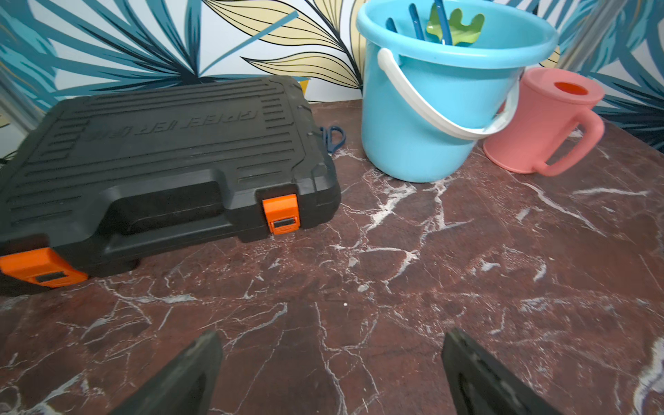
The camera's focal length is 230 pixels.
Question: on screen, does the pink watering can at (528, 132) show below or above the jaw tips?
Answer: above

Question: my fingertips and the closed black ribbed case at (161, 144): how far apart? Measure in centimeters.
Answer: 30.6 cm

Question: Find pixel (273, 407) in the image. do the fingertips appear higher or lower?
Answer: higher

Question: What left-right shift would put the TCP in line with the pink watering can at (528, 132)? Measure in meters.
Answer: 0.291 m to the right

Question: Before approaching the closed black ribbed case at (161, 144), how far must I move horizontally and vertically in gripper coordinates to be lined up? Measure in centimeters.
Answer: 20.8 cm to the left and 2.3 cm up

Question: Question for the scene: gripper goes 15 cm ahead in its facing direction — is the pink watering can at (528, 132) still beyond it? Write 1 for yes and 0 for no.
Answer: 1

